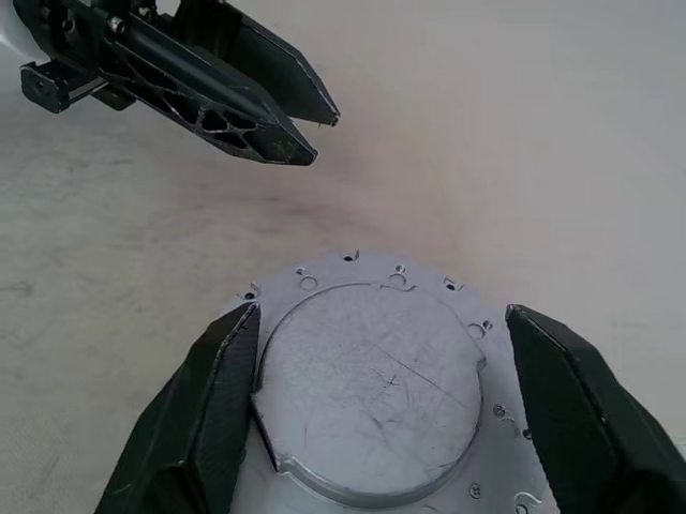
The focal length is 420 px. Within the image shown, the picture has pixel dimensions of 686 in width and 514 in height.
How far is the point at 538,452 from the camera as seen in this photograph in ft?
0.28

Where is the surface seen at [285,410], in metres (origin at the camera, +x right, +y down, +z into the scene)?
(-0.011, 0.033, 0.090)

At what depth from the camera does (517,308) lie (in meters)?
0.10

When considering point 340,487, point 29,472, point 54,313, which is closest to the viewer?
point 340,487

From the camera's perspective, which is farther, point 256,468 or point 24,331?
point 24,331

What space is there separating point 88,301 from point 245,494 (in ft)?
0.31

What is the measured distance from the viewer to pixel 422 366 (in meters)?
0.10

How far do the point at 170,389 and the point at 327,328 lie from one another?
4.0cm

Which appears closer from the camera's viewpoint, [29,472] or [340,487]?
[340,487]

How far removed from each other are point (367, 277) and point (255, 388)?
1.63 inches

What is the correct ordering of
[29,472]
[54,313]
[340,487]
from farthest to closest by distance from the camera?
[54,313] > [29,472] > [340,487]

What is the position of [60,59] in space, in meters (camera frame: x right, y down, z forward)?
(-0.088, -0.062, 0.134)

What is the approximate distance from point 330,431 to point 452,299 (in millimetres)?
49

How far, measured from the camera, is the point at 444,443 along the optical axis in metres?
0.09

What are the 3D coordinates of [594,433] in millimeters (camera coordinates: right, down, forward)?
(41, 29, 68)

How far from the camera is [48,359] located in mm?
128

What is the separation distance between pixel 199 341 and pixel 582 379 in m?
0.07

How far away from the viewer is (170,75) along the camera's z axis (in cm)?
11.9

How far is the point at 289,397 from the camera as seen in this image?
3.60 inches

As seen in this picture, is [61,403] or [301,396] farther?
[61,403]

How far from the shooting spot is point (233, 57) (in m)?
0.16

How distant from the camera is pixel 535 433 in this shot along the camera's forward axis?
8.6 centimetres
